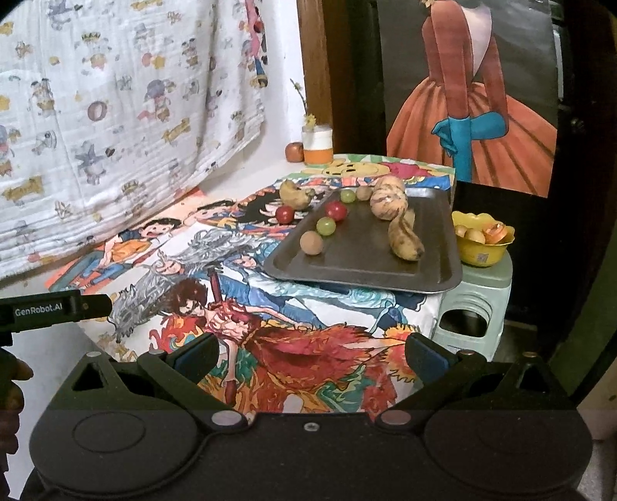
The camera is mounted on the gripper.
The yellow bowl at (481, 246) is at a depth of 26 in.
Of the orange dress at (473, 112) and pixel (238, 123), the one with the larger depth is the orange dress at (473, 112).
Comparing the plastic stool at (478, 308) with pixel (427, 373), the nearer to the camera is pixel (427, 373).
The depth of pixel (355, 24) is 28 in.
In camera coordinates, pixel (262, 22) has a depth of 23 in.
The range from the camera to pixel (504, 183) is 30 in.
